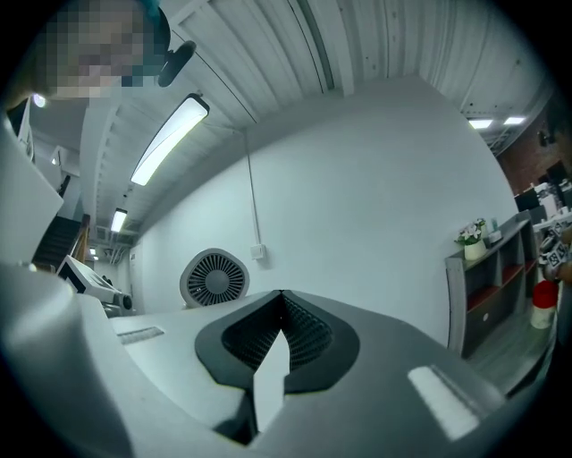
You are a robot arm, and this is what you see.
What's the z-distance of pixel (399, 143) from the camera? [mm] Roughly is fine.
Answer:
I'd estimate 590 mm.
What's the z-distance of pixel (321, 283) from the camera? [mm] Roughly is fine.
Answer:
I'd estimate 655 mm.
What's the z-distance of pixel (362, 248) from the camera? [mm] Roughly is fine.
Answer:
I'd estimate 607 mm.
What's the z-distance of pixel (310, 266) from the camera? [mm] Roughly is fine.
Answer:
I'd estimate 693 mm.
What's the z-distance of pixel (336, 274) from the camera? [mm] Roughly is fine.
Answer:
I'd estimate 634 mm.
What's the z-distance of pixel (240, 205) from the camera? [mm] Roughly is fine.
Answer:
I'd estimate 959 mm.
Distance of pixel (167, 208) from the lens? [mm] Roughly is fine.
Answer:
It's 1560 mm away.
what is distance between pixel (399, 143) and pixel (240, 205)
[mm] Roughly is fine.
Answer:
~1128 mm
